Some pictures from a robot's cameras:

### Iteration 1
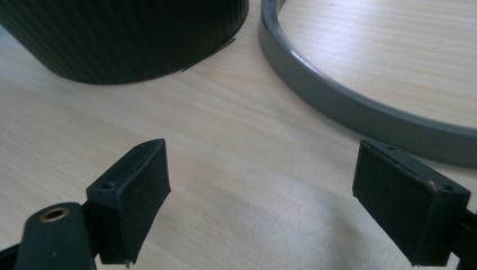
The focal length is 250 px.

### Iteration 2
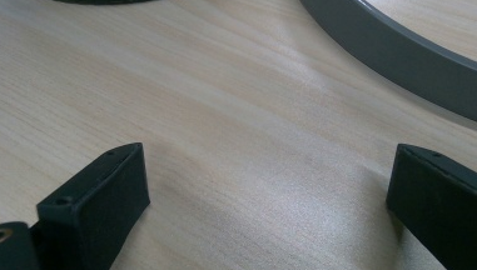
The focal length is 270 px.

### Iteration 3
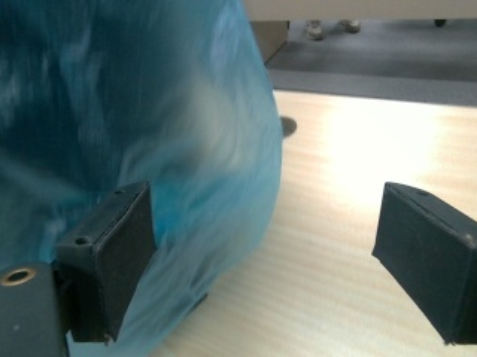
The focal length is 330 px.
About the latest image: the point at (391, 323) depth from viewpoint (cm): 21
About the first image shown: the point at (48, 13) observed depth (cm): 14
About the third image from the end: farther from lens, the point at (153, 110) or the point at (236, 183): point at (153, 110)
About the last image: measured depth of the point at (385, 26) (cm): 205
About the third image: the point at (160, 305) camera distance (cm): 17
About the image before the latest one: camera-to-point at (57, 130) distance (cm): 12
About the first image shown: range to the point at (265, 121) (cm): 15
